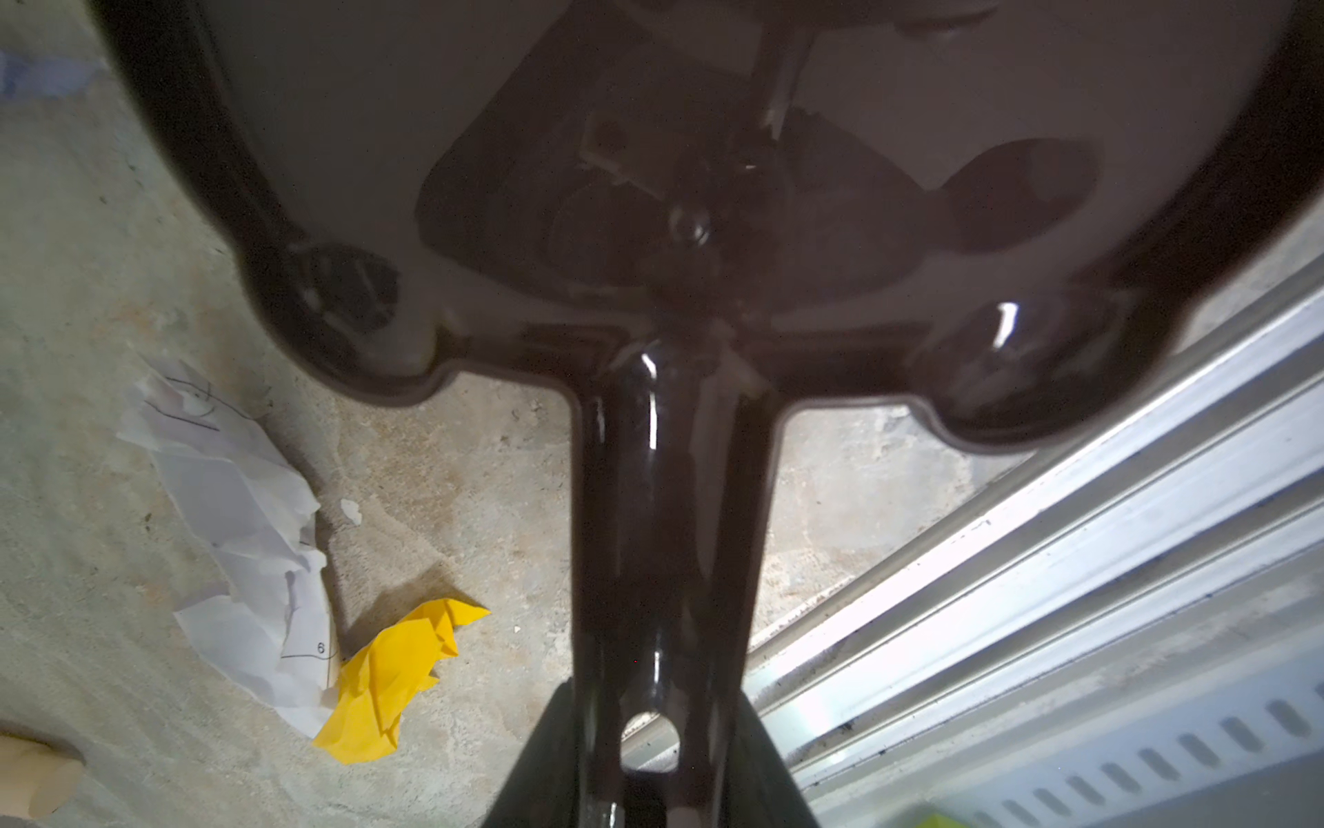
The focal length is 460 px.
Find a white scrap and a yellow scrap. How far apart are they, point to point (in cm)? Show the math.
White scrap: at (243, 530), depth ≈ 13.6 cm
Yellow scrap: at (390, 682), depth ≈ 15.1 cm
Offset across the image ≈ 6.0 cm
Depth offset = 15.1 - 13.6 = 1.5 cm
Total distance = sqrt(offset across the image^2 + depth offset^2) = sqrt(6.0^2 + 1.5^2) = 6.2 cm
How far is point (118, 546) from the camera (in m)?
0.175
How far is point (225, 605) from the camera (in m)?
0.142
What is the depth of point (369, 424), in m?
0.133
